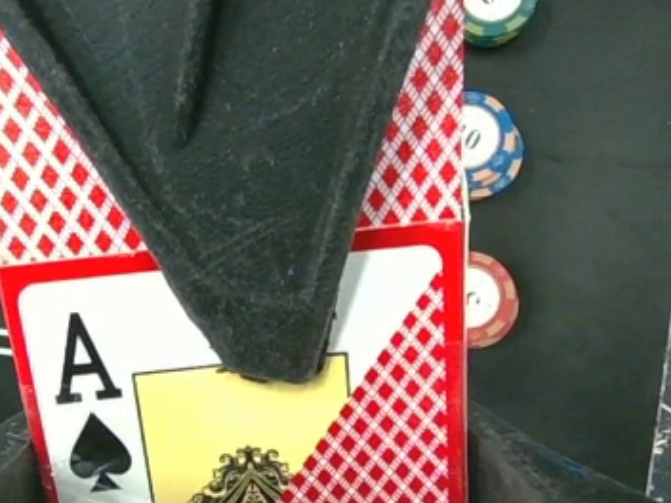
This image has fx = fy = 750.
Question: Would you say point (157, 101) or point (10, 353) is farther from the camera?
Answer: Point (10, 353).

Question: is point (277, 206) closer than 17 centimetres to the camera
(Y/N)
Answer: Y.

Question: Estimate the distance from the camera to point (542, 58). (Unit: cm)
Answer: Roughly 35.7 centimetres.

Question: Compare the depth of point (645, 281) and point (103, 37); which is closer to the camera?
Answer: Point (103, 37).

